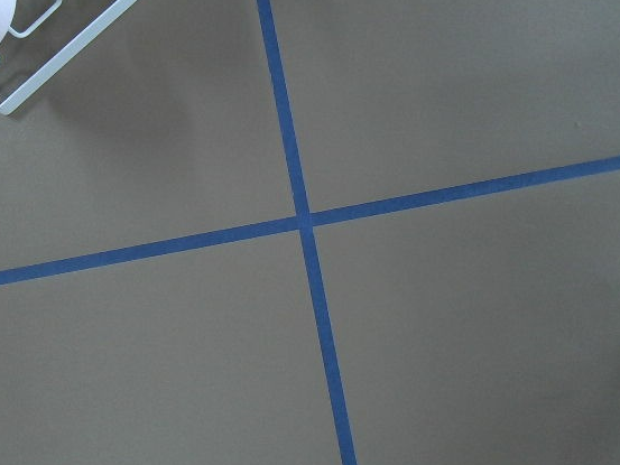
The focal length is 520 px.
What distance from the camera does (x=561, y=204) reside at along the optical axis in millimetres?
376

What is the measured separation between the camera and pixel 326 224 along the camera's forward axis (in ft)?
1.233

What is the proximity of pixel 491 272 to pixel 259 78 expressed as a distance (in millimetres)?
218

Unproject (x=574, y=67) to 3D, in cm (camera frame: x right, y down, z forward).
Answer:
(19.2, -11.9, 38.4)

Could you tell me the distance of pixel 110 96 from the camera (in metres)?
0.384

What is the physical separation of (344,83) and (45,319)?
0.278 metres

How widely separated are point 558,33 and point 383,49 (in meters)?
0.128

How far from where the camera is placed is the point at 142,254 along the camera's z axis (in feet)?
1.231

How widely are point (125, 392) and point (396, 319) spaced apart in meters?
0.200

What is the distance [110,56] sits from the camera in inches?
15.22

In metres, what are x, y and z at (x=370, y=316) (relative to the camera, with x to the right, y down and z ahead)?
(0.043, 0.060, 0.371)

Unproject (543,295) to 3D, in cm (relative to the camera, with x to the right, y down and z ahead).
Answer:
(16.4, 4.4, 37.1)

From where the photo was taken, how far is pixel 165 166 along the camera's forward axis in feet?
1.246

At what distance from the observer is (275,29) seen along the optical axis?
388 mm

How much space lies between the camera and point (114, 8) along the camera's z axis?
38.1cm

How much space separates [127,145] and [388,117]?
192 mm

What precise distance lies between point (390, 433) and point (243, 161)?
21.9 cm

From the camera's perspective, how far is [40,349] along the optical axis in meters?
0.370
